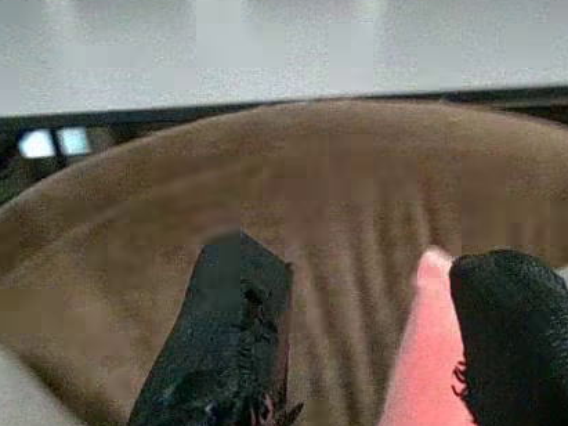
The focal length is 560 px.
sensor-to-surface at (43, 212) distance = 478 millimeters
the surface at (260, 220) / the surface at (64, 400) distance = 206 millimeters
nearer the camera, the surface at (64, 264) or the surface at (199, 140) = the surface at (64, 264)
